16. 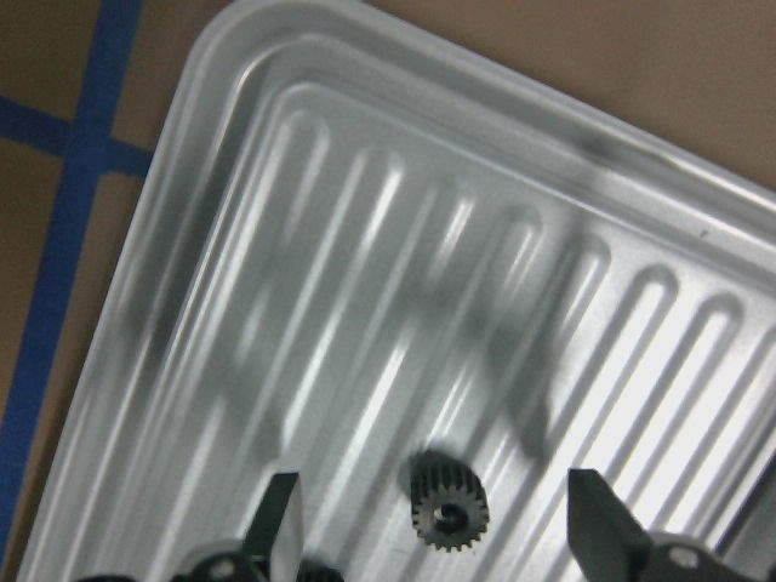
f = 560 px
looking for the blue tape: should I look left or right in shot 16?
left

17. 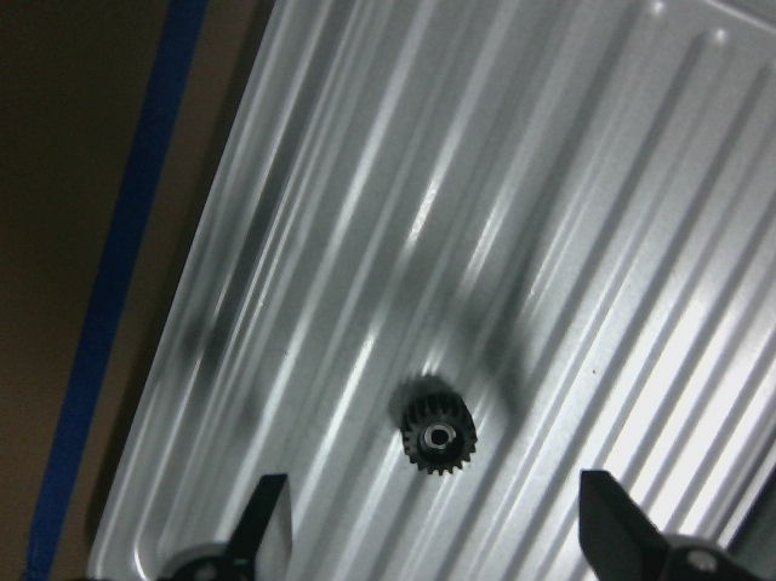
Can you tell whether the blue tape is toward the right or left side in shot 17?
left

